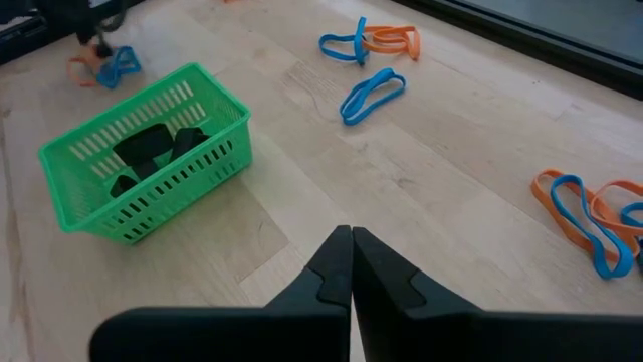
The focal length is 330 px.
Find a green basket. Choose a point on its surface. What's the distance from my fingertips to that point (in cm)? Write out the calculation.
Where the fingertips would meet: at (355, 238), depth: about 10.9 cm
Green basket: at (186, 101), depth: about 31.8 cm
Ahead = object depth - fingertip depth = 31.8 - 10.9 = 20.9 cm
Right of the fingertips: about -14.6 cm
Down from the fingertips: about -9.9 cm
Total distance = sqrt(ahead^2 + right^2 + down^2) = sqrt(20.9^2 + (-14.6)^2 + (-9.9)^2) = 27.3 cm
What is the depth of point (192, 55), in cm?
42.7
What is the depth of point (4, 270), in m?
0.27
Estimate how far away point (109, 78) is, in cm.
41.5
